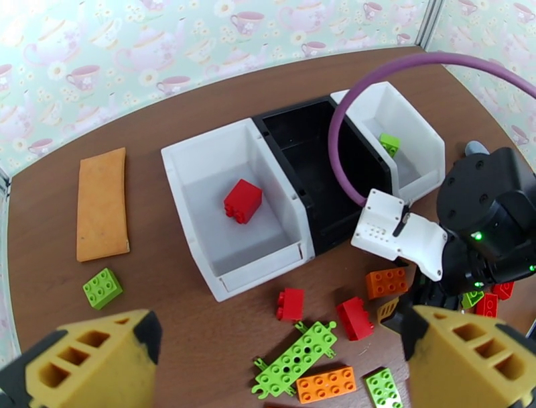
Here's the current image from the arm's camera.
From the fingertips, the distance to the white bin at (x=237, y=257) comes to 25.1 centimeters.
